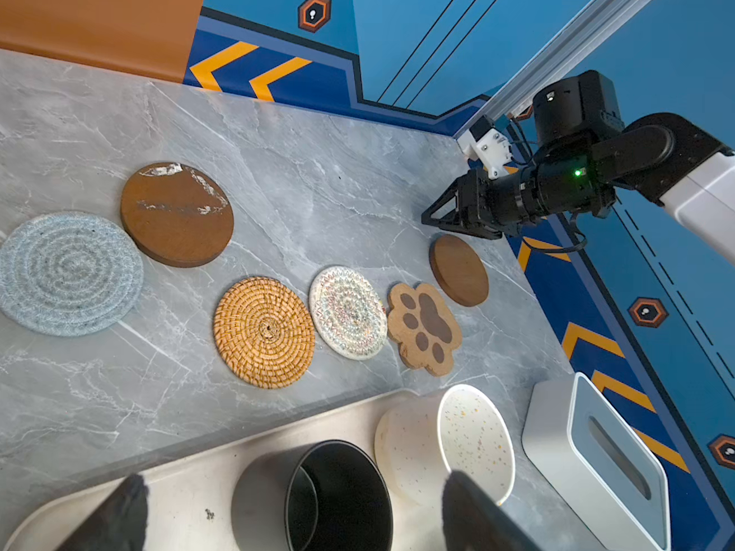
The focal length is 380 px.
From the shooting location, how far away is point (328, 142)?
1.819ft

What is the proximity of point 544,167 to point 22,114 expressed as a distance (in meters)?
0.540

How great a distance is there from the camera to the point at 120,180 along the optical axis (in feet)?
1.084

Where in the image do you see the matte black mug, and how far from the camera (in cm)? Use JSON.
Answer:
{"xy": [331, 520], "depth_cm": 29.9}

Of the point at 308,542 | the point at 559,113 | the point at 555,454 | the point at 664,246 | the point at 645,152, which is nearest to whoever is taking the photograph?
the point at 308,542

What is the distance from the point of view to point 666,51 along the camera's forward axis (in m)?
0.651

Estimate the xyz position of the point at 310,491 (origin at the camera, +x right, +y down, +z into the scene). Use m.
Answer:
(-0.051, 0.173, 0.316)

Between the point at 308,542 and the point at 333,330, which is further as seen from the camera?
the point at 333,330

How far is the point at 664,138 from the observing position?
1.262 ft

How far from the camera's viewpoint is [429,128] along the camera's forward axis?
0.794 metres

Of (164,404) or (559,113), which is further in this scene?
(559,113)

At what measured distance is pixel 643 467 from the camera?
566 millimetres

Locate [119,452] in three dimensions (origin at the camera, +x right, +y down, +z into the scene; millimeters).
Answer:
(-182, 122, 246)

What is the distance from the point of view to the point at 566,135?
1.487 ft

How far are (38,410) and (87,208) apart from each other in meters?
0.166

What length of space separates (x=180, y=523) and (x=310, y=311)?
213 mm

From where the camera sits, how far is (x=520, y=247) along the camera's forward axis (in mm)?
806

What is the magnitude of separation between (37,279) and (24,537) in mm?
165
